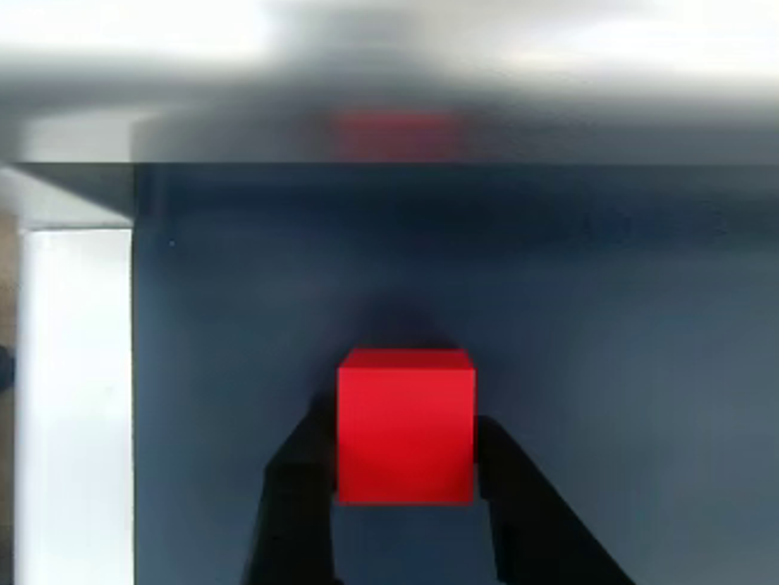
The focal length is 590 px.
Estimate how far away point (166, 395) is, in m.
0.151
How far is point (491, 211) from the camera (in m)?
0.164
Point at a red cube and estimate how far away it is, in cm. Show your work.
Pixel: (405, 399)
Opposite edges: (338, 426), (474, 426)
Size in pixels = 474 - 338 = 136 px
True size ≈ 3.1 cm
Depth = focal length * true size / size in pixels = 590 * 3.1 / 136 = 13.4 cm
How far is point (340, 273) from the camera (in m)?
0.158
